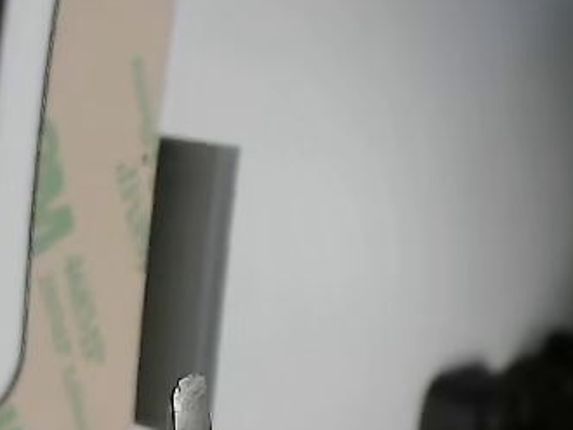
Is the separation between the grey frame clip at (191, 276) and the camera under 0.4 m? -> Yes
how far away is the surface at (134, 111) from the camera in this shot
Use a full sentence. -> Seen from the camera, the surface at (134, 111) lies at a depth of 21.8 cm.
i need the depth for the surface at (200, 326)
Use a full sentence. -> The camera is separated from the surface at (200, 326) by 22.6 cm.
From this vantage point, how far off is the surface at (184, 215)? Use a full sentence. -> From the lens, the surface at (184, 215) is about 22.3 cm away.
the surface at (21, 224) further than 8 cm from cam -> Yes
